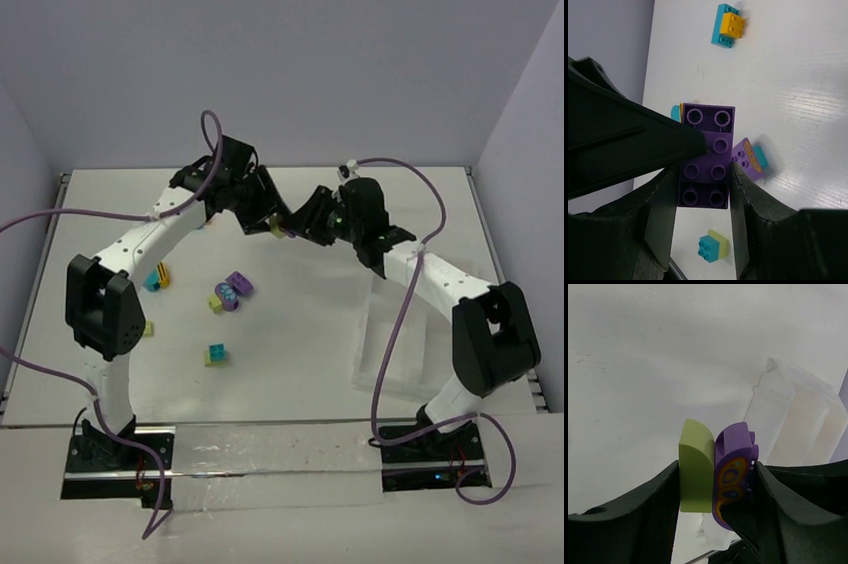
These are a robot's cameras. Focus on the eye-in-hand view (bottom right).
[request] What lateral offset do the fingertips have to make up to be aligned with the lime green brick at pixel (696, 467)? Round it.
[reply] About 1 cm left, I think.
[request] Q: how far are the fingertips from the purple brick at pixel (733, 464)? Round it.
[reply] Estimated at 2 cm.
